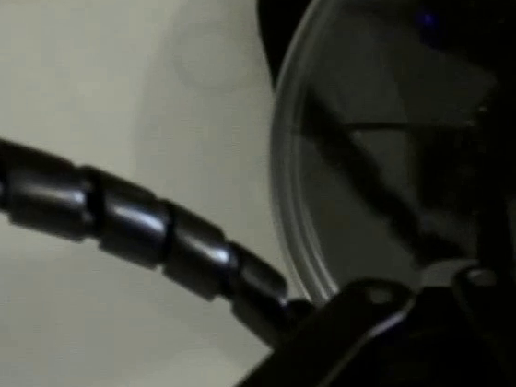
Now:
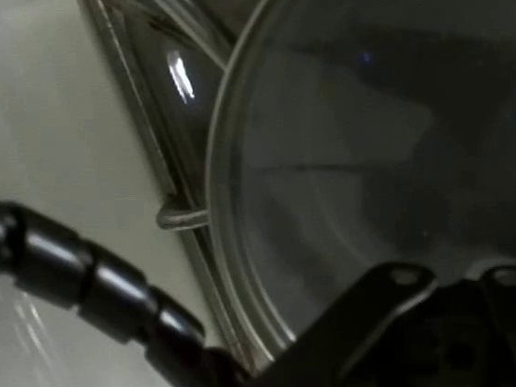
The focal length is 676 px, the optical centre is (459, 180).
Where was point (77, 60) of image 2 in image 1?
out of view
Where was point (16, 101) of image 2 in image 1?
out of view
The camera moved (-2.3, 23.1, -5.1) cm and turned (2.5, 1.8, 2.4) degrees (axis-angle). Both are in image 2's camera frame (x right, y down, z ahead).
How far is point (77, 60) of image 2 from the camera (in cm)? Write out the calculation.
Match in image 1: out of view, so can't triangulate
Estimated depth ≈ 28.4 cm
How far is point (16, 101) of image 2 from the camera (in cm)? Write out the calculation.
Match in image 1: out of view, so can't triangulate
Estimated depth ≈ 28.5 cm
